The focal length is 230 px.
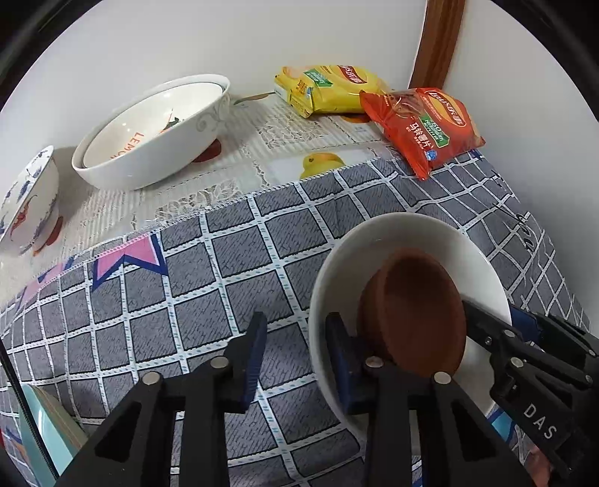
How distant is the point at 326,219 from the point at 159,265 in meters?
0.136

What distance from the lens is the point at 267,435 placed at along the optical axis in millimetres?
110

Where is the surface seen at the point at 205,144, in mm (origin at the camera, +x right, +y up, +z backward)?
(-85, 110, -185)

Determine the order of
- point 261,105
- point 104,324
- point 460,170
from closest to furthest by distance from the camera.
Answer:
point 104,324 → point 460,170 → point 261,105

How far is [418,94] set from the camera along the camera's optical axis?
194 mm

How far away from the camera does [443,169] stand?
22.9 centimetres

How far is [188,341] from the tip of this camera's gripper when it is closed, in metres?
0.073

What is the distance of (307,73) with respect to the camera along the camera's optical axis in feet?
0.728

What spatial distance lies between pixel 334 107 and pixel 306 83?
0.158 feet

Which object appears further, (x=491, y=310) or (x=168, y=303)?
(x=168, y=303)

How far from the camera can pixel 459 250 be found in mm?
114

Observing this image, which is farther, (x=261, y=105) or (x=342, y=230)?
(x=261, y=105)

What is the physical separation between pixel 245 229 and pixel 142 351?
0.400ft

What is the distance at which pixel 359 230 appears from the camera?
0.359ft

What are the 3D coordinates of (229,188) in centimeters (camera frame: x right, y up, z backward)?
(-5.8, 6.3, -18.8)

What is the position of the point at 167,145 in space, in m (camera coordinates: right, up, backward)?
(-0.103, 0.093, -0.148)

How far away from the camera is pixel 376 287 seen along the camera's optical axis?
3.68 inches

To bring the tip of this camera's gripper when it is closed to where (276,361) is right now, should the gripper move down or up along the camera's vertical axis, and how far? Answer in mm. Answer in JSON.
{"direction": "down", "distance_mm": 27}

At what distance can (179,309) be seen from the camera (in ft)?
0.473

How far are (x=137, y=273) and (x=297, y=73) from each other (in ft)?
0.980

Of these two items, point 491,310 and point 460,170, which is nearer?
point 491,310

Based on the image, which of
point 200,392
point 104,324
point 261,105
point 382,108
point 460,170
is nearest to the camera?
point 200,392

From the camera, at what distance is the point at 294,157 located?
8.31 inches

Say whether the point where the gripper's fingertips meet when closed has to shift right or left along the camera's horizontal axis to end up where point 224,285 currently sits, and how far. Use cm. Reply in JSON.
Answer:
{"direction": "left", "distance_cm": 4.9}

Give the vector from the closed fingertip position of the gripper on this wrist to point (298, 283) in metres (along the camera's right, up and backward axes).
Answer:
(0.002, 0.019, -0.025)

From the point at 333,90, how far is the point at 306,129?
0.065m

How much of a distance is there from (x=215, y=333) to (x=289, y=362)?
5.2cm
